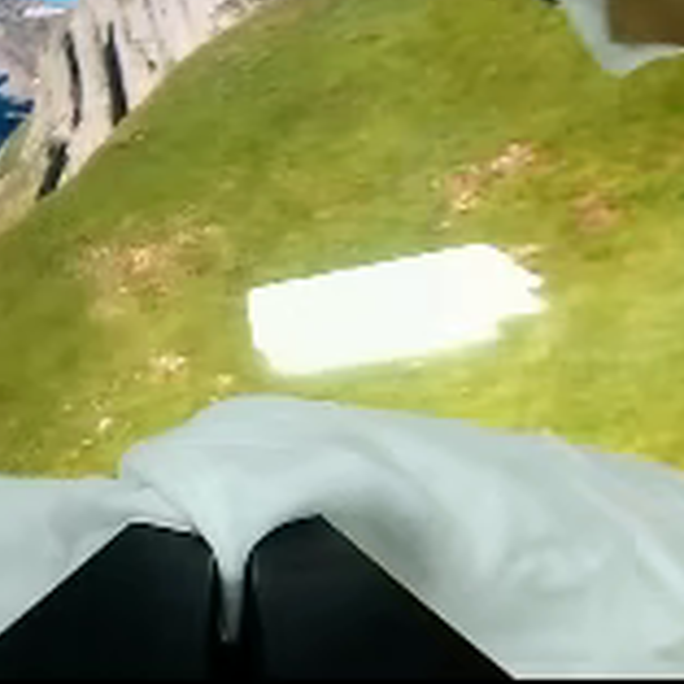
The real-world distance between the spot at column 189, row 15 and the spot at column 115, row 89 is approximately 2.9in.
In this image, the depth of the spot at column 106, row 89 is roughly 26.7in.
distance from the spot at column 202, row 15 to the spot at column 106, row 89 is roughly 3.3in
In camera coordinates, the spot at column 202, row 15 has a depth of 27.1in.
The camera sees the spot at column 189, row 15 at a depth of 27.2in.
The spot at column 37, row 71 appears at a camera distance of 27.2in.
The distance between the lens and the spot at column 115, row 89 is 26.7in.
The image puts the spot at column 45, row 124 at a depth of 26.6in.
